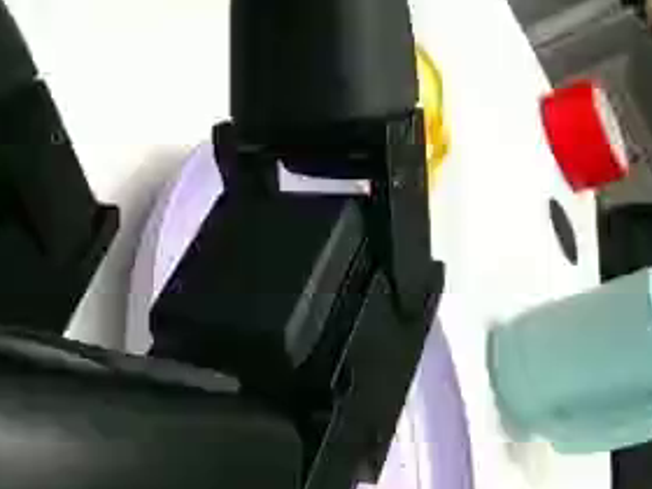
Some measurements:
Taking depth into account, what's the distance between point (567, 247) and the mug at (592, 362)? (Unit: millimetres) A rough figure will do. Format: JSON

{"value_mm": 280}

Looking at this photo, what's the depth of the mug at (592, 362)? (Unit: millimetres) A rough figure will do. Format: JSON

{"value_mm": 466}

closest to cam between point (620, 404) and point (627, 64)? Format: JSON

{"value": "point (620, 404)"}

between point (585, 68) and point (117, 3) which is further from camera
Format: JSON

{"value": "point (585, 68)"}

Between point (585, 68) and point (615, 478), how far is it? (Unit: millimetres) A rough figure will do. Format: JSON

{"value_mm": 1284}

From this vantage point, how far off is point (615, 478)? (Unit: millimetres) A rough figure will do. Format: JSON

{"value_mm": 1045}

